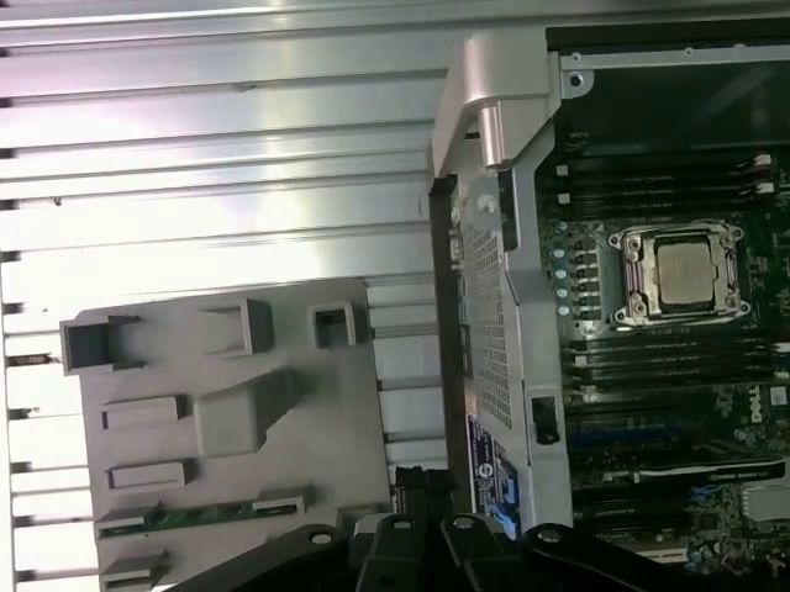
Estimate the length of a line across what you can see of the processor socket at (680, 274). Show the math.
Actual size ≈ 8.4 cm
Edge pixels: (625, 279), (736, 269)
Size in pixels = sqrt((736 - 625)^2 + (279 - 269)^2) = 111 px
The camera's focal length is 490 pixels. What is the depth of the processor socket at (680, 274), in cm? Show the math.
Distance = focal length * actual size / size in pixels = 490 * 8.4 / 111 = 37.1 cm
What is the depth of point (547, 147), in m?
0.22
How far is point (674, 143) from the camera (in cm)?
35.1
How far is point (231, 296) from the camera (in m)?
0.36
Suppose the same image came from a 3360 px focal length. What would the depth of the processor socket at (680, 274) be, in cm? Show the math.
Distance = focal length * actual size / size in pixels = 3360 * 8.4 / 111 = 254.3 cm
